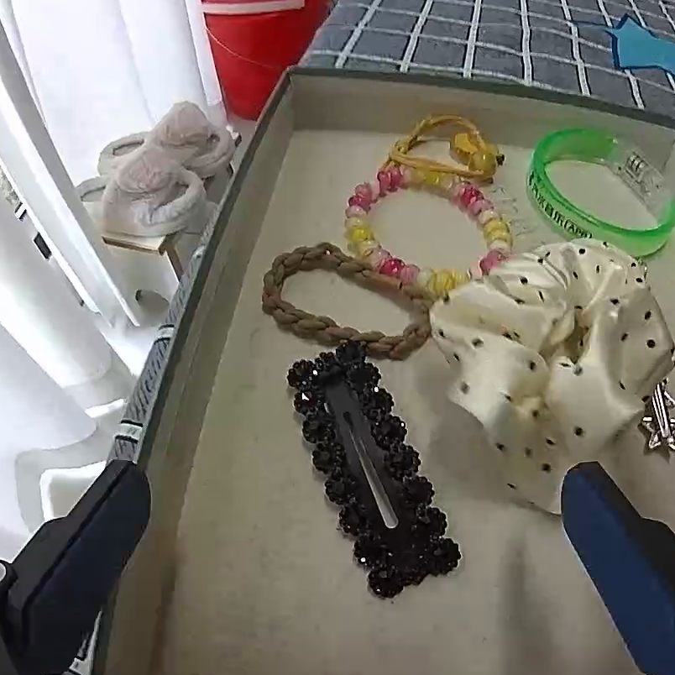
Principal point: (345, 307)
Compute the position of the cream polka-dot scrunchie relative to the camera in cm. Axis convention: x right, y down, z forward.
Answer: (5.6, 0.7, 13.7)
